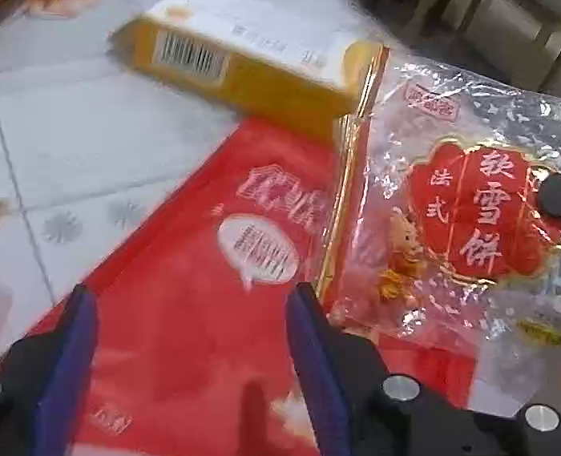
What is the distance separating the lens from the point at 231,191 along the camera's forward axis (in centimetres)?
19.6

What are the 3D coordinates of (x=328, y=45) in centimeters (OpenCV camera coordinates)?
(2.7, -9.5, 24.6)

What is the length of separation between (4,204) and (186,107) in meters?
0.10

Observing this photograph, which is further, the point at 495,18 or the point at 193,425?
the point at 495,18

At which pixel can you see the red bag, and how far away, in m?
(233, 305), 0.166 m

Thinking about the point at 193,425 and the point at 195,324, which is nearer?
the point at 193,425

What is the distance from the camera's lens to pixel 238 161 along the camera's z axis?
0.685 feet

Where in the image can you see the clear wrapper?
(472, 220)

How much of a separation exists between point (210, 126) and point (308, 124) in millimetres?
46

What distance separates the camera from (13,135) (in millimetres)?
183

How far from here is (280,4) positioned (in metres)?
0.33

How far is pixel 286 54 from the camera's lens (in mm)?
227

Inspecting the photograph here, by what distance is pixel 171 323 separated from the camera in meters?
0.15

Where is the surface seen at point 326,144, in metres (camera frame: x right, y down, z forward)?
(0.023, -0.039, 0.233)

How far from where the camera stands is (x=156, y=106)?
0.22 metres

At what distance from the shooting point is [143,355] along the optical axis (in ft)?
0.47

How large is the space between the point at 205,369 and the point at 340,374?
7.1 cm

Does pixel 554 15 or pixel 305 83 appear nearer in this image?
pixel 305 83

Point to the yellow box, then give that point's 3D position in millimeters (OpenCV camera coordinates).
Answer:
(256, 59), at (-10, -78, 219)

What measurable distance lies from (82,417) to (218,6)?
8.34 inches
